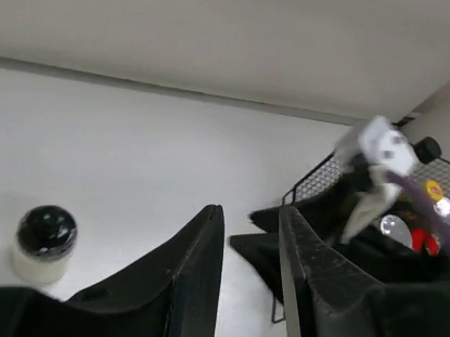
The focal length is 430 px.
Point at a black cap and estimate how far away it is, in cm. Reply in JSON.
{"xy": [46, 234], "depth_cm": 43.2}
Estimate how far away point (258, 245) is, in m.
0.357
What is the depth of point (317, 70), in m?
0.803
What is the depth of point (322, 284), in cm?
7.8
